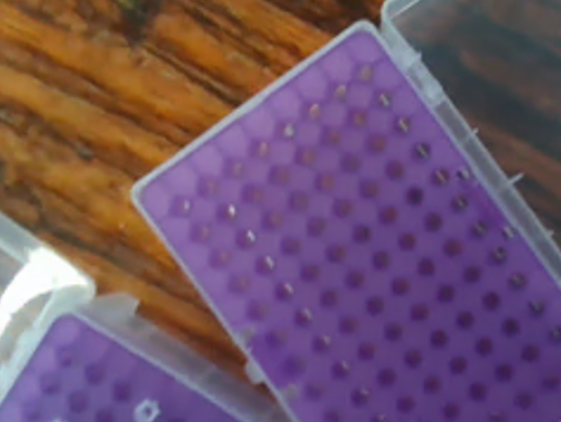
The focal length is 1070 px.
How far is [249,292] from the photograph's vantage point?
0.981 ft

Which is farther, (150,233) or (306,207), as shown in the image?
(150,233)

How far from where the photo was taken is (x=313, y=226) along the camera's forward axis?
0.969 feet

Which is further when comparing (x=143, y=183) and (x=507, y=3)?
(x=507, y=3)

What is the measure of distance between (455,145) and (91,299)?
0.397 ft

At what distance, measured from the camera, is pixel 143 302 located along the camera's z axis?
0.35m

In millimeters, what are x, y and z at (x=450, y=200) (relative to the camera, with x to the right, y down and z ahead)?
(46, -3, 287)

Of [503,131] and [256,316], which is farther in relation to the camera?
[503,131]

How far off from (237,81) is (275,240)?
0.07 m

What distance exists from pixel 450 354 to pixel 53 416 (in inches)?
4.32

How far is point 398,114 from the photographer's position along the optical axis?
289 millimetres

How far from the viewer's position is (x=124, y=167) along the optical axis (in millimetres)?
350

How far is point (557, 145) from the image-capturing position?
1.060 feet

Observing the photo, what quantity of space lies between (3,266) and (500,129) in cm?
16.2

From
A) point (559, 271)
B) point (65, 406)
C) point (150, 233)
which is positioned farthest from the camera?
point (150, 233)

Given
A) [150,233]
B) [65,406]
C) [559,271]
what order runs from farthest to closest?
[150,233] > [65,406] > [559,271]

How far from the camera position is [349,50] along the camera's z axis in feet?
0.96

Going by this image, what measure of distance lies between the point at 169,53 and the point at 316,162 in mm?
77

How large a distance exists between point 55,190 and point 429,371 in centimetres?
13.7

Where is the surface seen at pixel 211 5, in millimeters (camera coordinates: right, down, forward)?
(-22, -65, 343)

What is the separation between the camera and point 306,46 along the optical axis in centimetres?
33.8

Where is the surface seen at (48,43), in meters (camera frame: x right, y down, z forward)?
(-0.073, -0.053, 0.353)

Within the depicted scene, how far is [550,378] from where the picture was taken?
28.4 cm
